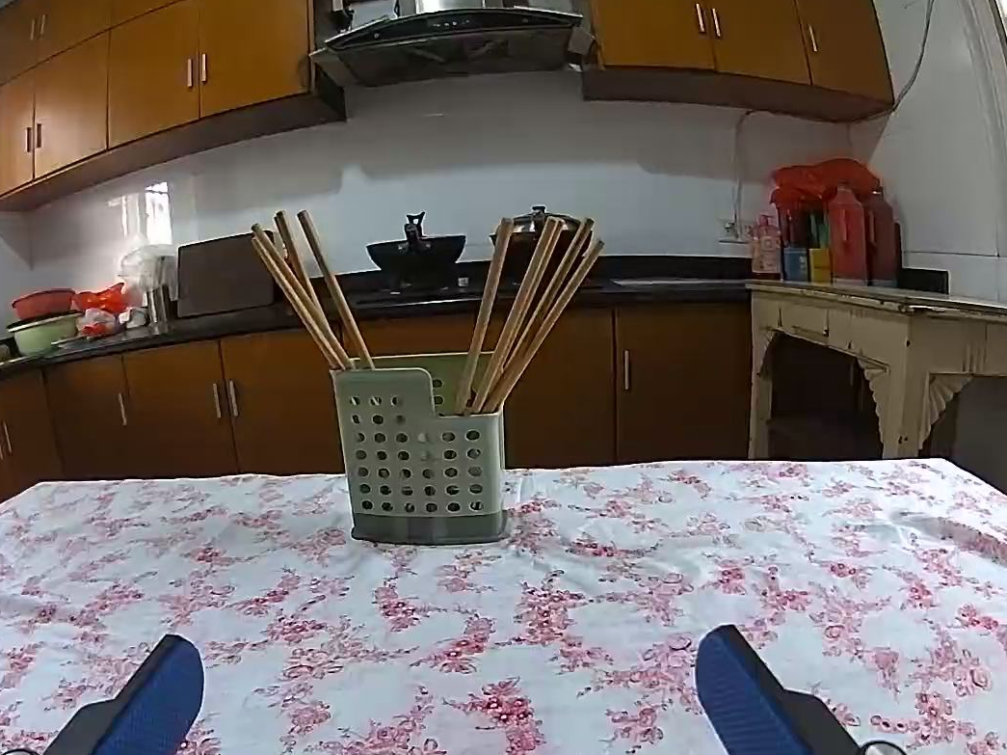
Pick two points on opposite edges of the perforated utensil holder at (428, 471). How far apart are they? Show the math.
Physical span ≈ 13.0 cm
Edges: (343, 456), (503, 444)
Span in the image = √((503 - 343)² + (456 - 444)²) = 160 px
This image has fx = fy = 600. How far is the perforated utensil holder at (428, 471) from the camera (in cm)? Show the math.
Depth = focal length · physical span / span in the image = 600 · 13.0 / 160 = 48.8 cm
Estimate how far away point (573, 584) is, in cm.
40.3
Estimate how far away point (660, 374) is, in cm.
159.8
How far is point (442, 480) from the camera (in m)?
0.467
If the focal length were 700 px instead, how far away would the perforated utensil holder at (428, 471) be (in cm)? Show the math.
Depth = focal length · physical span / span in the image = 700 · 13.0 / 160 = 56.9 cm
